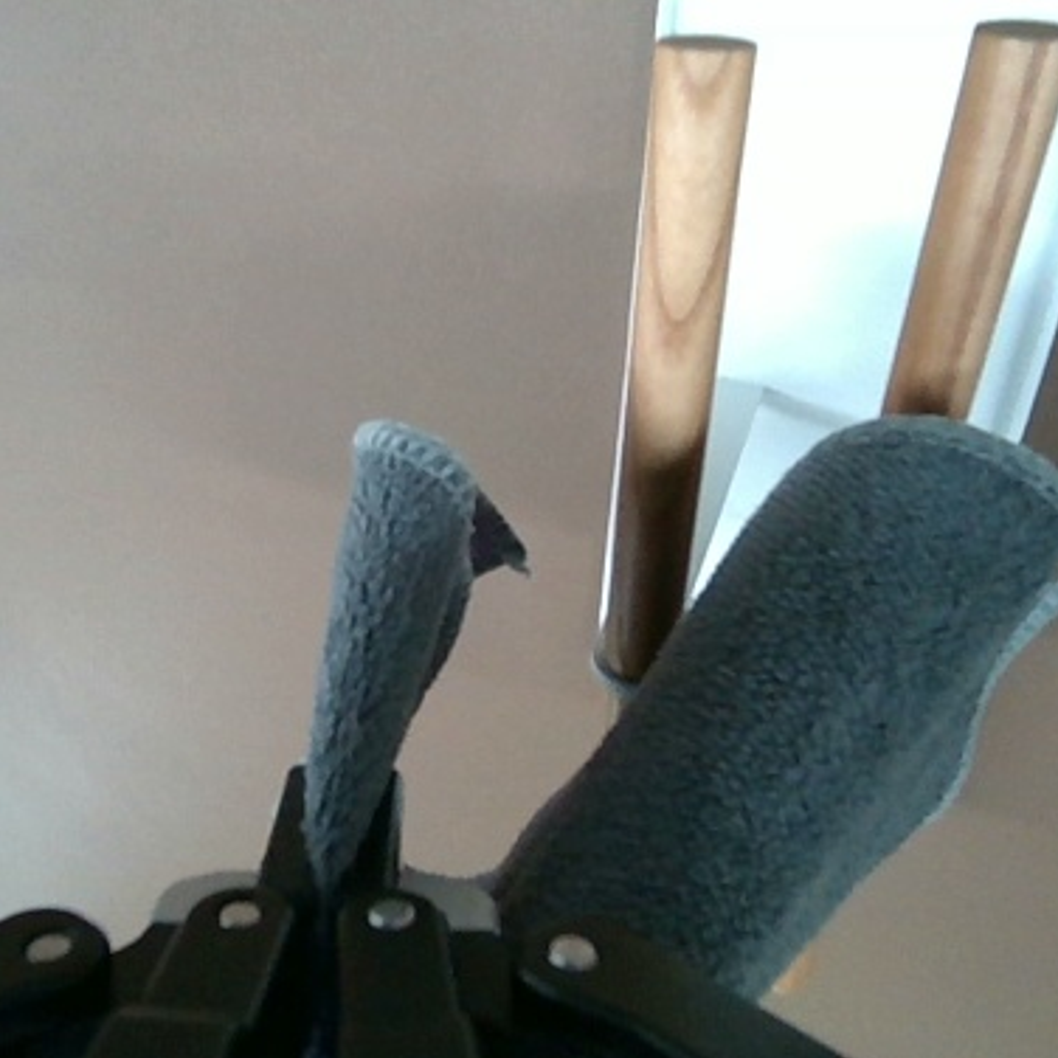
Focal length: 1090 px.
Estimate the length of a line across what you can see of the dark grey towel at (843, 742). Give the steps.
Real size ≈ 5.1 cm
Edges: (682, 625), (934, 809)
Apparent size = sqrt((934 - 682)^2 + (809 - 625)^2) = 312 px
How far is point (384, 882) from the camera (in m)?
0.131
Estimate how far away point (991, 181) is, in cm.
16.6
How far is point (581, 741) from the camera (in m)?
0.417
